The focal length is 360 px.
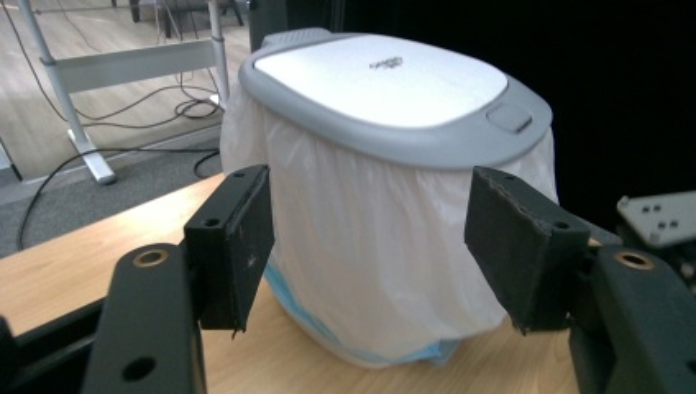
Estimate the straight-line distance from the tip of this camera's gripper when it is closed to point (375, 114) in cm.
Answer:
10.5

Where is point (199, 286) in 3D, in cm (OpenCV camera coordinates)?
(-3.2, 1.9, 7.7)

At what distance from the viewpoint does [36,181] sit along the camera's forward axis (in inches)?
57.96

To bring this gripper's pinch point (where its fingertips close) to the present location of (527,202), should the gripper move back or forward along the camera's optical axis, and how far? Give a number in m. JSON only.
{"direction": "back", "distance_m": 0.022}

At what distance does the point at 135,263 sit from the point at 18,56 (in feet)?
11.313

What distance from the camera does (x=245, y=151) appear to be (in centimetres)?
25.6

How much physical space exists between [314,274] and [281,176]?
75mm

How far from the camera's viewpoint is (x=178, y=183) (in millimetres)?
1552

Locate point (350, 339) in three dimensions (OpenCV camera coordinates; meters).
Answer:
(0.002, 0.108, 0.272)

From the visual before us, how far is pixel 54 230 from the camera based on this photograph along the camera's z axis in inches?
50.36

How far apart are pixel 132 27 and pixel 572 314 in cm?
388.9

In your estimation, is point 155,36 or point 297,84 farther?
point 155,36

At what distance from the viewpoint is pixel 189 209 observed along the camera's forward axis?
493mm

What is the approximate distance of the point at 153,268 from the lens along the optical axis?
0.069 meters

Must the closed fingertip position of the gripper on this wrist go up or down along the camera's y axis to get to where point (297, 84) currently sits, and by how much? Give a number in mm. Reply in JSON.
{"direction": "up", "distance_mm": 68}

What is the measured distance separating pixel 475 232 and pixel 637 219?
0.241m

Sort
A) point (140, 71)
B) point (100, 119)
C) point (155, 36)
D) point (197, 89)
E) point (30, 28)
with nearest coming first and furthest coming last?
point (30, 28) < point (140, 71) < point (100, 119) < point (197, 89) < point (155, 36)

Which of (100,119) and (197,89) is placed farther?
(197,89)

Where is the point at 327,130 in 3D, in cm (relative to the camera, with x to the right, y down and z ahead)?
(-1.1, -3.7, 19.6)

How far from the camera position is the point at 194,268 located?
0.076 meters

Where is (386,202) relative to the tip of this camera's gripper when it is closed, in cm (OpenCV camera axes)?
(1.7, 0.8, 9.0)

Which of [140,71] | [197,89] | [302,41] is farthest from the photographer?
[197,89]

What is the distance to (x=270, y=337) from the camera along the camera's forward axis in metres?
0.356

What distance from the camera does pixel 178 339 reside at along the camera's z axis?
5.3 centimetres

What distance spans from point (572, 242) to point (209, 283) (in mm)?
78

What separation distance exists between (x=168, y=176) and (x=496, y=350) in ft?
5.131

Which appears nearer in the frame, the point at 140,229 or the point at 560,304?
the point at 560,304
